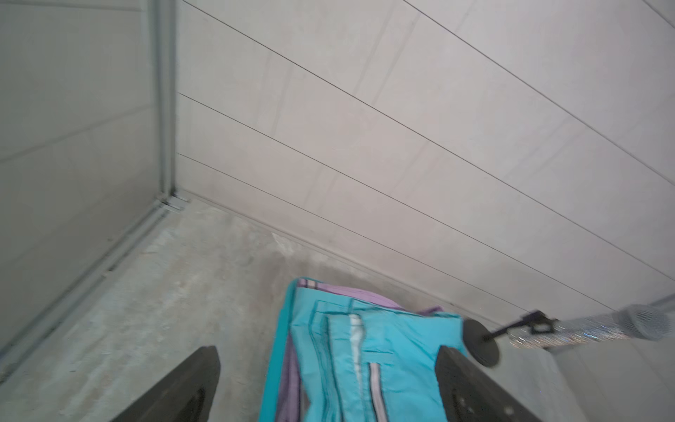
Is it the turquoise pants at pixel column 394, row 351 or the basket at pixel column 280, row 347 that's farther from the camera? The turquoise pants.
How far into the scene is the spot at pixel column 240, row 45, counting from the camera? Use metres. Roughly 0.387 metres.
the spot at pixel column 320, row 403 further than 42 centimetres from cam No.
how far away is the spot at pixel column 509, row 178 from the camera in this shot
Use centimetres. Roughly 45.9 centimetres.
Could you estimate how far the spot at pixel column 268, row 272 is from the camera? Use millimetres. Roughly 470 millimetres.
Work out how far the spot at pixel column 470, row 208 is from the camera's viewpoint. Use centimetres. Roughly 51.2 centimetres.
